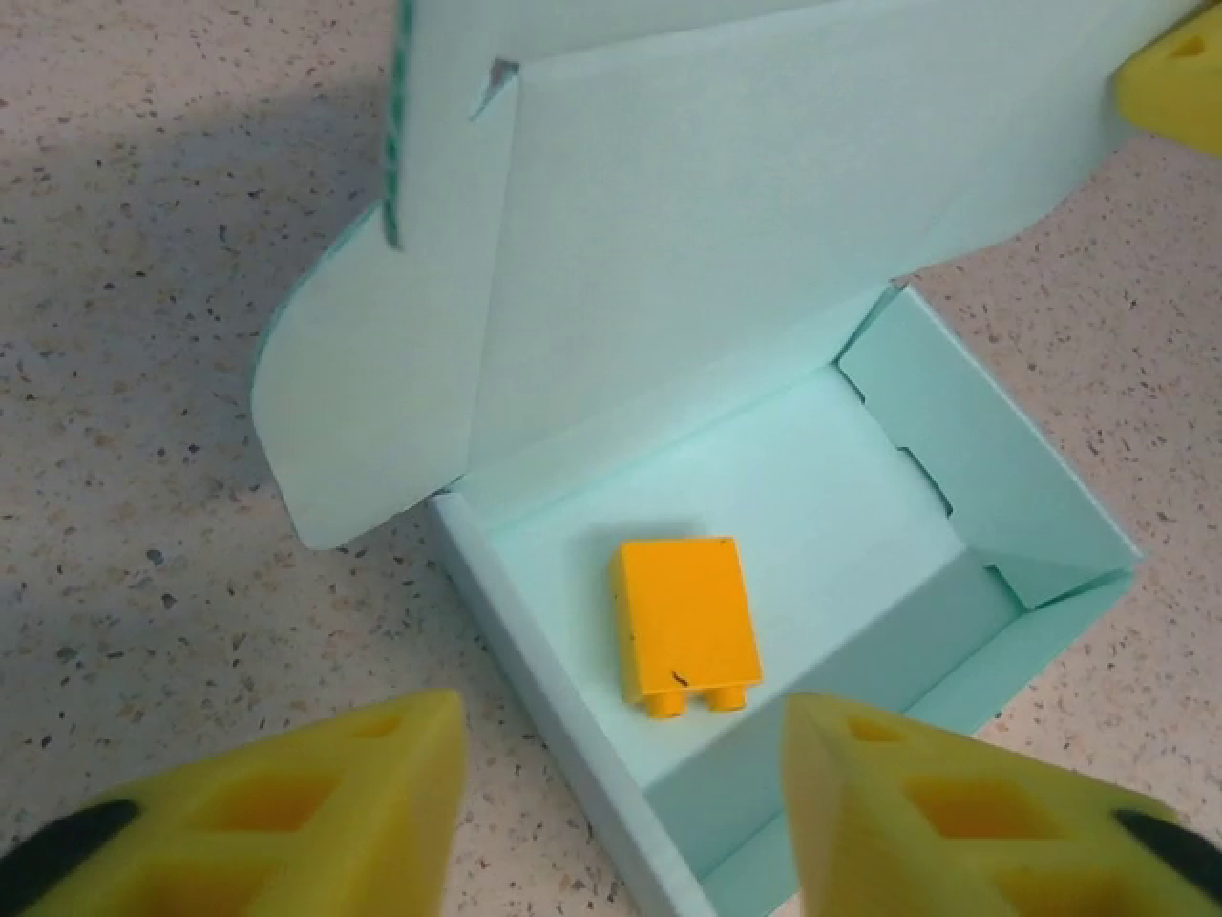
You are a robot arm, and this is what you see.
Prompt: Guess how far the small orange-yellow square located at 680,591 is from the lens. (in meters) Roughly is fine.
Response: 0.19m.

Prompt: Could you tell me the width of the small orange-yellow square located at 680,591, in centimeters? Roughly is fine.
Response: 3cm.

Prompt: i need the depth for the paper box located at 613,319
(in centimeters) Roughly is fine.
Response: 13cm.

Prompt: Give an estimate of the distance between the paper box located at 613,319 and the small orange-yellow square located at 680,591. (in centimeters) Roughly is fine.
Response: 8cm.

